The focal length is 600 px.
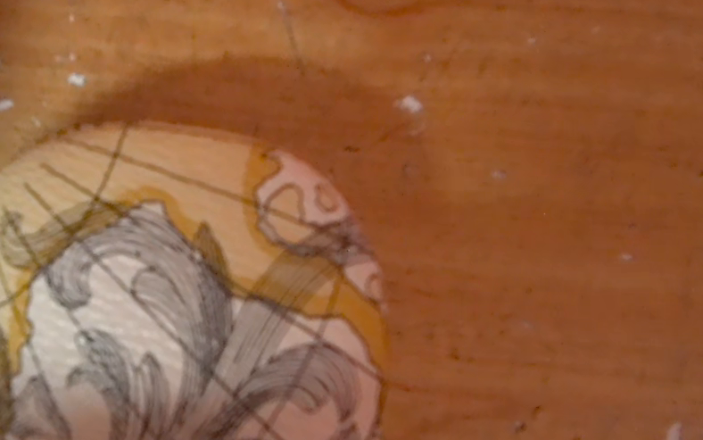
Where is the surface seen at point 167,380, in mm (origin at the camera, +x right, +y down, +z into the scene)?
(-20, 16, 63)

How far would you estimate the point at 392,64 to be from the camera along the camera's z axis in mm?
112

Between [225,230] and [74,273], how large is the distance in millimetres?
18

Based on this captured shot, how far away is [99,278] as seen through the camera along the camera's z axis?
62 millimetres

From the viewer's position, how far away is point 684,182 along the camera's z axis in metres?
0.129

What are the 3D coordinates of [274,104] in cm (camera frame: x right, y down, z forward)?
(-1.3, -1.8, 10.5)

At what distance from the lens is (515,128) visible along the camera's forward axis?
0.391 feet

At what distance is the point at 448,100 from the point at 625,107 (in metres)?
0.031

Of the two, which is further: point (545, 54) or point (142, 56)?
point (545, 54)

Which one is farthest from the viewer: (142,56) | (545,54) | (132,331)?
(545,54)

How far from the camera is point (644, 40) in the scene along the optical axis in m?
0.126

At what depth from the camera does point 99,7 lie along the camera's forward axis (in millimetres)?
95

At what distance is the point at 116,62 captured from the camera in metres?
0.096

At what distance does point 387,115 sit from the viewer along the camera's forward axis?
0.112m

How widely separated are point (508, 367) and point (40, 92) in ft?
0.305

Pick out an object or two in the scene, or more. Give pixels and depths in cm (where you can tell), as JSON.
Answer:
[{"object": "beige map-printed glasses case", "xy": [170, 400]}, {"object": "wooden table", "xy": [606, 211], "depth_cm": 12.5}]

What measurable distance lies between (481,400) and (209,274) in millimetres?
68

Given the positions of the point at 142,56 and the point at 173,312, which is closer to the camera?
the point at 173,312
